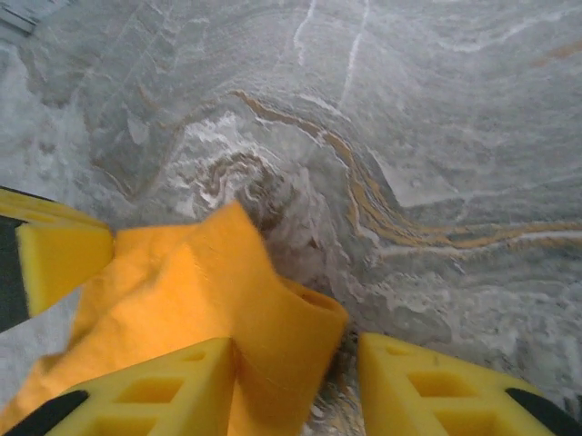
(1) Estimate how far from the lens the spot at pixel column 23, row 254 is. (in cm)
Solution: 12.3 centimeters, roughly.
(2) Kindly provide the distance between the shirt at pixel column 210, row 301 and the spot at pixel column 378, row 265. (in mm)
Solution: Looks like 49 millimeters.
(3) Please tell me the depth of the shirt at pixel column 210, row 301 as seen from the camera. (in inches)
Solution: The shirt at pixel column 210, row 301 sits about 4.0 inches away.
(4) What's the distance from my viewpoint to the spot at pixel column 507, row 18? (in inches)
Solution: Its depth is about 3.6 inches.
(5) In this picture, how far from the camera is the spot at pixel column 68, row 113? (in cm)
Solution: 26.5 centimeters or so.
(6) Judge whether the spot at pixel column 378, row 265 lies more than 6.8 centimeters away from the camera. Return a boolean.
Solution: true
